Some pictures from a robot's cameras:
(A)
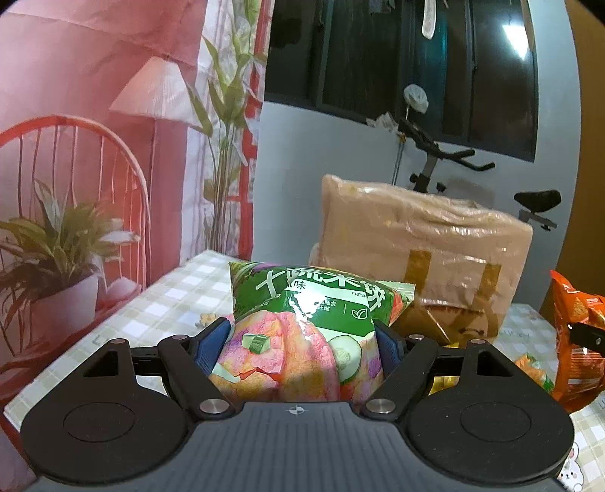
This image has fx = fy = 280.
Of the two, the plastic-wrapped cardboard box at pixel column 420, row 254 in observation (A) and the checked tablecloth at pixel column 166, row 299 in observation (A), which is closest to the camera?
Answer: The plastic-wrapped cardboard box
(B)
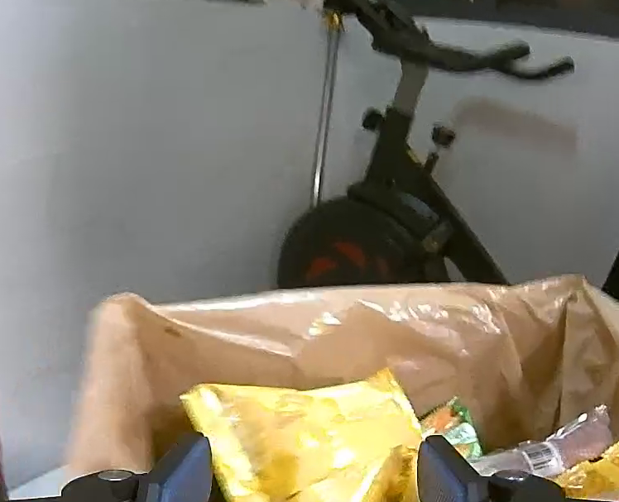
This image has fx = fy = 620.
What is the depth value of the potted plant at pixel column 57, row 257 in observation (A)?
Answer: About 29.4 centimeters
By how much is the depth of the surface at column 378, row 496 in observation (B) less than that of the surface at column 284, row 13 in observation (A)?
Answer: 89.3 centimeters
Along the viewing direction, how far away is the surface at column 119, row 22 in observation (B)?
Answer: About 113.1 centimeters
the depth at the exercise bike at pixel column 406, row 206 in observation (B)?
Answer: About 131.3 centimeters
